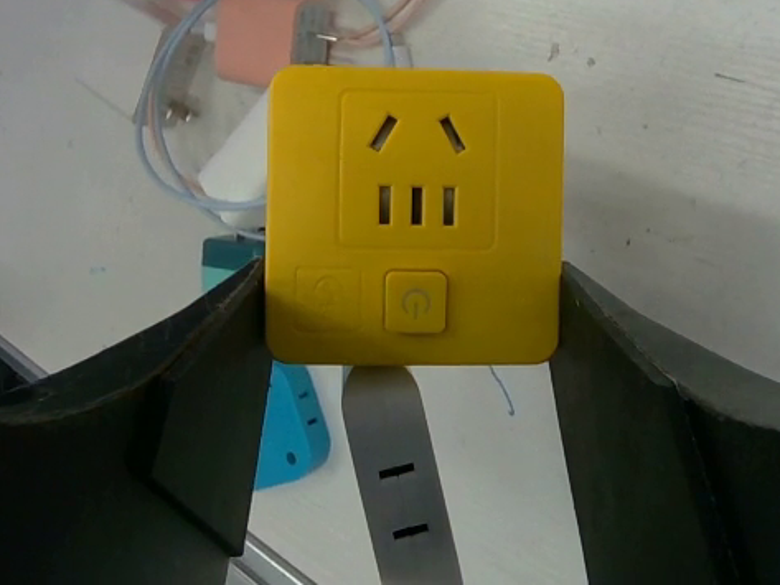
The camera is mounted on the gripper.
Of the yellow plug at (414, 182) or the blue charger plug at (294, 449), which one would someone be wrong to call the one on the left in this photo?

the yellow plug

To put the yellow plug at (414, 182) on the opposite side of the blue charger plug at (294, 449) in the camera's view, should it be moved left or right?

left

